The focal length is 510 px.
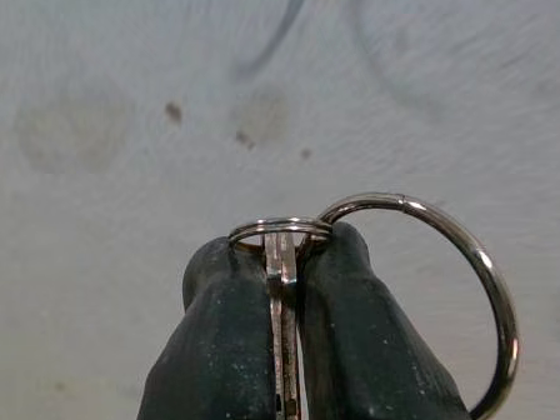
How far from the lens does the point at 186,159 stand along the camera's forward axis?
0.243 meters

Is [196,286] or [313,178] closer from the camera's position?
[196,286]

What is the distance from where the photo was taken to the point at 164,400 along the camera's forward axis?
0.059m

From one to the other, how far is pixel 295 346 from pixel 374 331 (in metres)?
0.028

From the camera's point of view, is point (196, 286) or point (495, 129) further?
point (495, 129)

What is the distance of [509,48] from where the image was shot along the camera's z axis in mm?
183

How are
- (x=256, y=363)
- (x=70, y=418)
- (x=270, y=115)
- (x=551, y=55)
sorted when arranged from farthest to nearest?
(x=70, y=418)
(x=270, y=115)
(x=551, y=55)
(x=256, y=363)

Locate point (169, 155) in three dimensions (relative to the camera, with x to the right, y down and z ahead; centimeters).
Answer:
(-5.5, -2.7, 24.6)

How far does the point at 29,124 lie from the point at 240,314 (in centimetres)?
24.8

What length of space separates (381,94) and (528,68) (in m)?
0.050

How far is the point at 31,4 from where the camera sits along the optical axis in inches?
9.62

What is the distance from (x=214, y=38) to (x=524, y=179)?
13.6cm

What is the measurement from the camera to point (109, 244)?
277 millimetres

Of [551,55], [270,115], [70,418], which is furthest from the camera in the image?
[70,418]

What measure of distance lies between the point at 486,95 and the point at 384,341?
5.87 inches

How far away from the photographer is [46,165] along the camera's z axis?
27.5 centimetres

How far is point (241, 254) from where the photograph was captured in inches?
3.57

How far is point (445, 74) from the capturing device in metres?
0.193

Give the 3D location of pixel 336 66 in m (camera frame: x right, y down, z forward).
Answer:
(0.022, -0.056, 0.204)

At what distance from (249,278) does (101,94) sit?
0.199m

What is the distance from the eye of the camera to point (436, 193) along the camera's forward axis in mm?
206

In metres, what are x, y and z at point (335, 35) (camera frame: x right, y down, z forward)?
(0.021, -0.067, 0.201)
